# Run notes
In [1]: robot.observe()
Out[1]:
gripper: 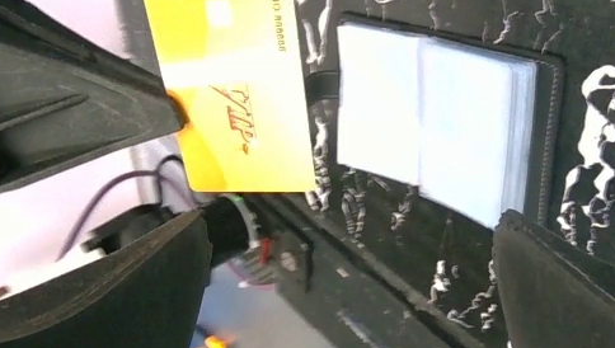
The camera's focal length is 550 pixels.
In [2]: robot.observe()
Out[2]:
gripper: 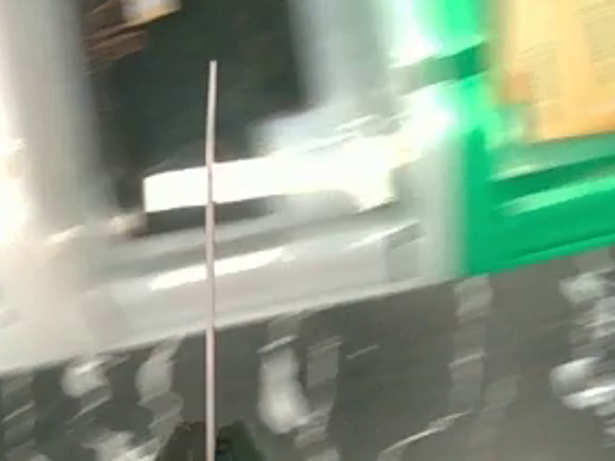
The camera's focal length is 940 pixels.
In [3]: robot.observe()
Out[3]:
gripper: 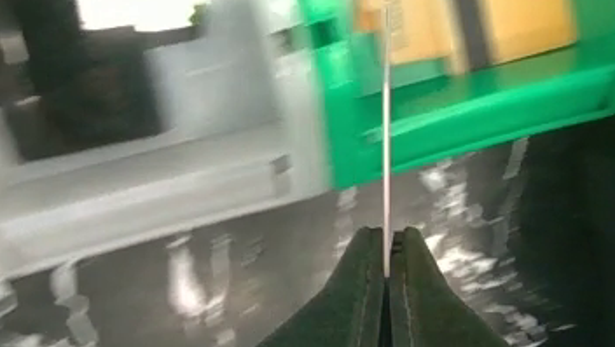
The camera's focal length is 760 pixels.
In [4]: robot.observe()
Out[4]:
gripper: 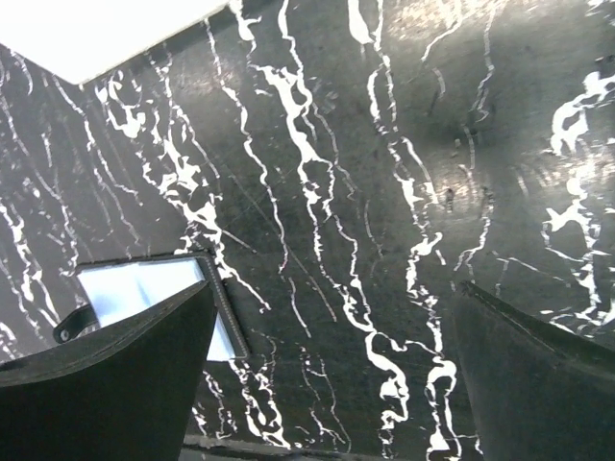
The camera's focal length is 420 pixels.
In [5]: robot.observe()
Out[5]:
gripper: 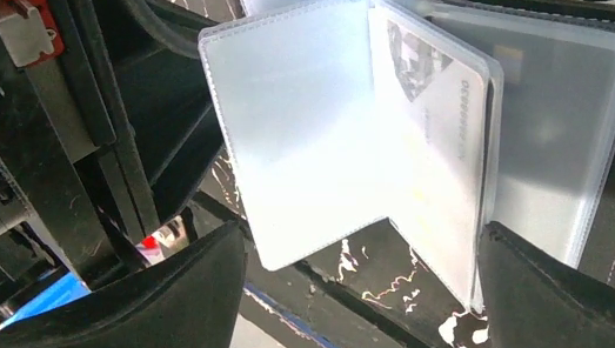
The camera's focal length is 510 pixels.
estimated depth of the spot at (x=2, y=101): 91 mm
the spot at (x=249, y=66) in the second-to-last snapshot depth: 261 mm
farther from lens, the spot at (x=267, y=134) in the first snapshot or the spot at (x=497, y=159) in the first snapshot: the spot at (x=497, y=159) in the first snapshot
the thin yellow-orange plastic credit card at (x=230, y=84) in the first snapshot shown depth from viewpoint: 207 mm
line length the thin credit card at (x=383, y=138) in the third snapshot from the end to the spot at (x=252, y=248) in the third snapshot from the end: 96 mm
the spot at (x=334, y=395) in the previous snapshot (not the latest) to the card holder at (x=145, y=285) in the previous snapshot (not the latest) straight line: 186 mm
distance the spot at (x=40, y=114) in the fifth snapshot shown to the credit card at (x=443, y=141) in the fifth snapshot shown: 101 mm
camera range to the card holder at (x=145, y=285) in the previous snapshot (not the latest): 366 mm
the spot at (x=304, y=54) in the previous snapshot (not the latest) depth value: 245 mm
